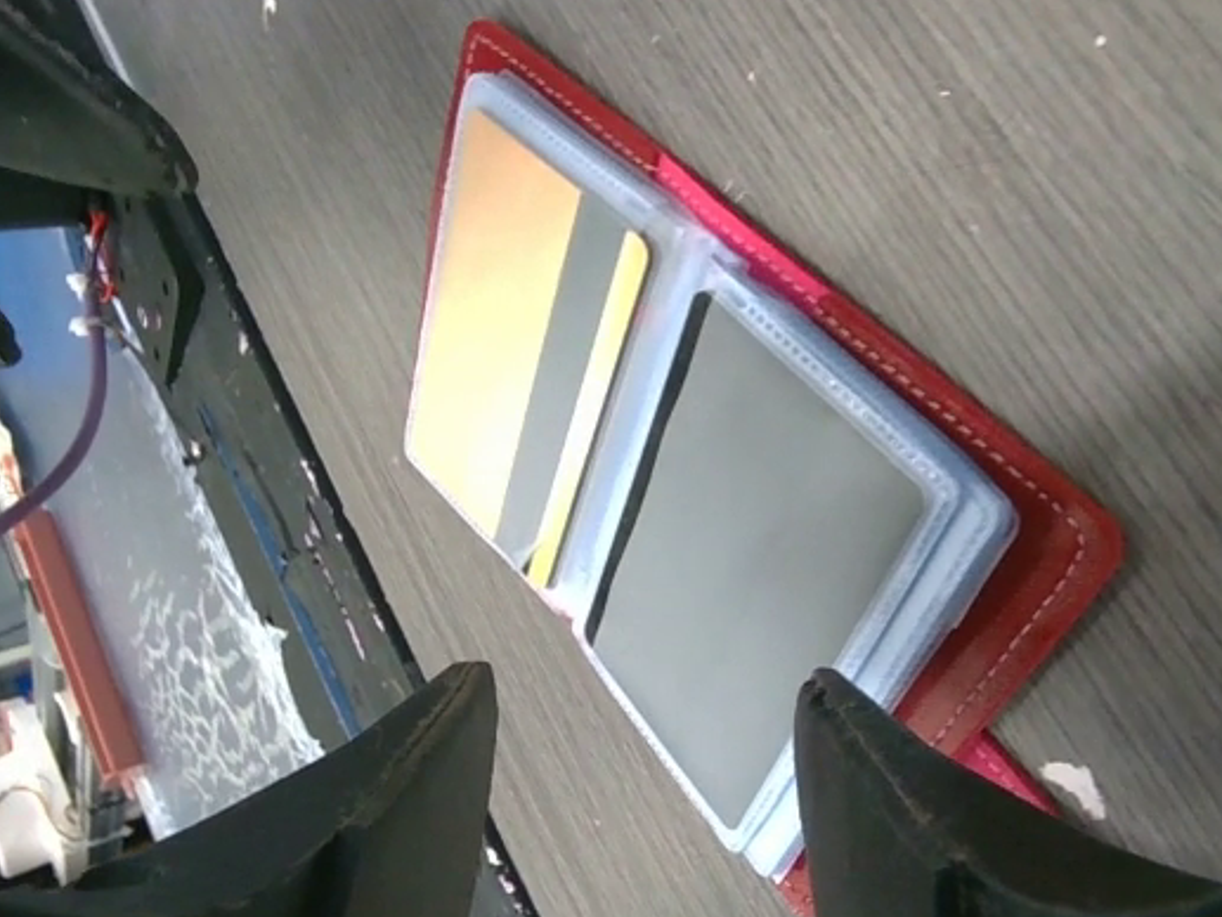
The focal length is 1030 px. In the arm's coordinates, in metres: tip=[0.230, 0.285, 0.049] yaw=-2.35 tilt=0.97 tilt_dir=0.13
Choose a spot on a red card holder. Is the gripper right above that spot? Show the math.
Red card holder: at (1057, 568)
Where the gripper would land: (782, 630)
Gap right in the image ≈ 0.043 m
Gap up in the image ≈ 0.021 m
Image right, in the arm's axes = (cos(yaw), sin(yaw)) = (cos(-2.35), sin(-2.35)) = (-0.703, -0.711)
Image up, in the arm's axes = (-sin(yaw), cos(yaw)) = (0.711, -0.703)
Move = gap right × image right + gap up × image up = 0.043 × (-0.703, -0.711) + 0.021 × (0.711, -0.703) = (-0.015, -0.045) m
Goal = tip + move = (0.230, 0.285) + (-0.015, -0.045) = (0.215, 0.240) m
Length of the move = √((-0.015)² + (-0.045)²) = 0.047 m
Lined up (within 0.02 m)? 0.047 ≥ 0.02, so no
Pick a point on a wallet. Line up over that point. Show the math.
Wallet: at (757, 502)
Where the gripper would land: (782, 630)
Gap right in the image ≈ -0.006 m
Gap up in the image ≈ 0.021 m
Image right, in the arm's axes = (cos(yaw), sin(yaw)) = (cos(-2.35), sin(-2.35)) = (-0.703, -0.711)
Image up, in the arm's axes = (-sin(yaw), cos(yaw)) = (0.711, -0.703)
Move = gap right × image right + gap up × image up = -0.006 × (-0.703, -0.711) + 0.021 × (0.711, -0.703) = (0.019, -0.010) m
Goal = tip + move = (0.230, 0.285) + (0.019, -0.010) = (0.249, 0.275) m
Length of the move = √(0.019² + (-0.010)²) = 0.021 m
Lined up to begin with (within 0.02 m)? 0.021 ≥ 0.02, so no
